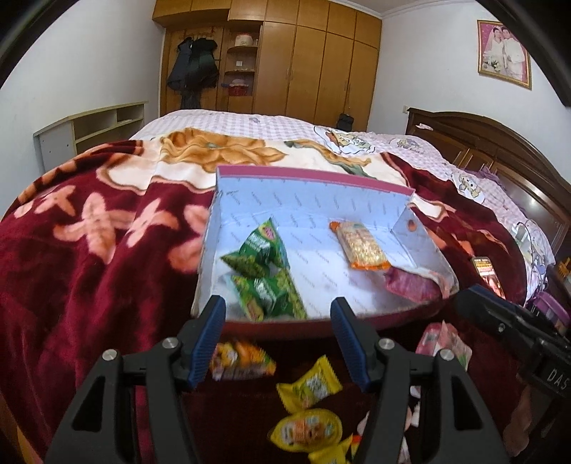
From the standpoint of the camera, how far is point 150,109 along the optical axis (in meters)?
2.198

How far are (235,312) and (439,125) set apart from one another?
2.189m

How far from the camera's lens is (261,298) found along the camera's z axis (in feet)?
0.575

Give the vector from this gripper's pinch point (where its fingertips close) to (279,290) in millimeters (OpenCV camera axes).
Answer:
(3, 4, 54)

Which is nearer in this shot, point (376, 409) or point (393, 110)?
point (376, 409)

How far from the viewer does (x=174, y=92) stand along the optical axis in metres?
2.408

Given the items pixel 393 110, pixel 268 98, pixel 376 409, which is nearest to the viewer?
pixel 376 409

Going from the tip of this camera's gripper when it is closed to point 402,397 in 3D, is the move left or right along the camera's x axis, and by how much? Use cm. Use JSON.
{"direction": "right", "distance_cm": 3.8}

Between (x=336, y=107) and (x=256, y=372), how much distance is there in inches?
121.66

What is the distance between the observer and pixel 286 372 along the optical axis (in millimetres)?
152

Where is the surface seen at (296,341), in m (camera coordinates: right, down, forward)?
(0.017, 0.085, 0.179)

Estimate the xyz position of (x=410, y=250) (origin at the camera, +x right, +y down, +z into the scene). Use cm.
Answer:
(20.3, 0.9, 28.6)

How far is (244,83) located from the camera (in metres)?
2.348

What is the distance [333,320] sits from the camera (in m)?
0.102

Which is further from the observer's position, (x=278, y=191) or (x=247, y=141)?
(x=247, y=141)

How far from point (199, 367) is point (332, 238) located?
258 mm

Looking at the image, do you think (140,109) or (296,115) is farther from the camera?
(296,115)

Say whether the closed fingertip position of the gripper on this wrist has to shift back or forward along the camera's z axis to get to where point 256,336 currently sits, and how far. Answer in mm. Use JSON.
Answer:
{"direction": "forward", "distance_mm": 34}

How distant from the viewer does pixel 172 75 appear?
215.2 cm

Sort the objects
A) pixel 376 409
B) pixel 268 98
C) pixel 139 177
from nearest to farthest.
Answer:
1. pixel 376 409
2. pixel 139 177
3. pixel 268 98

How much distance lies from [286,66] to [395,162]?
2.346 metres

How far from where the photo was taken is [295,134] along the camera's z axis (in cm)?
79.7

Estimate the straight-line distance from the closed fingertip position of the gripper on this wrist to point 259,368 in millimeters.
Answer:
56

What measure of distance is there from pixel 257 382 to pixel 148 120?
3247 mm

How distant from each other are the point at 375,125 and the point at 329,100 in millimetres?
697

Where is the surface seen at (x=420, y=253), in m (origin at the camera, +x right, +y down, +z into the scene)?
(0.208, 0.013, 0.266)

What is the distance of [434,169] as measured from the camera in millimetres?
832
